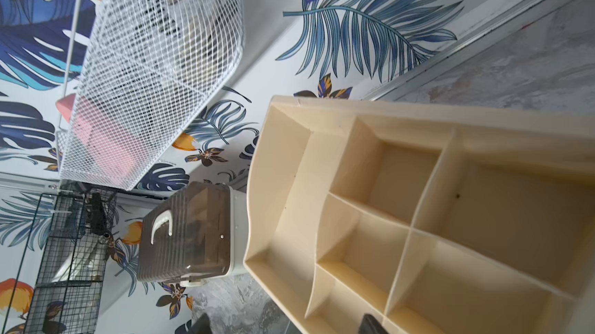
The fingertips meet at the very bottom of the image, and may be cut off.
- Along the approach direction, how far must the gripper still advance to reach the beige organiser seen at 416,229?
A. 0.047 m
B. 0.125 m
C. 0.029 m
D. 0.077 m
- C
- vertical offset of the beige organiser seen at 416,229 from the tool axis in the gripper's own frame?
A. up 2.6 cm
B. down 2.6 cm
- A
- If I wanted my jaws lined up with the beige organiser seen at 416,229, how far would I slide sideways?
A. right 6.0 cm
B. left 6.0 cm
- A
